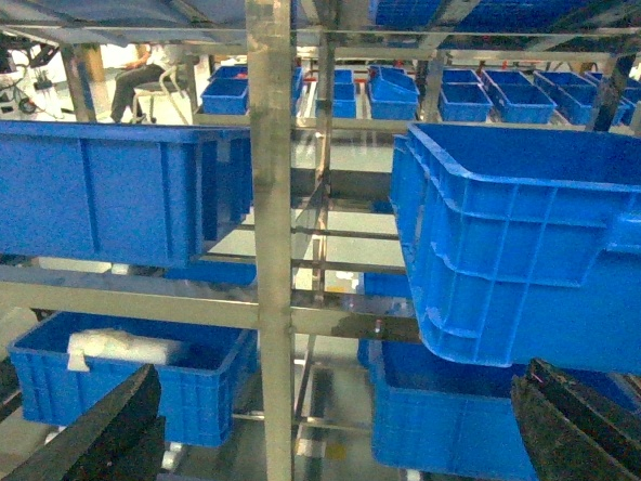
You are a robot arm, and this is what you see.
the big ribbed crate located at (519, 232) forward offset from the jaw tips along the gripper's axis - 0.220 m
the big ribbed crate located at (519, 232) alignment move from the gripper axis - Right by 0.150 m / down by 0.068 m
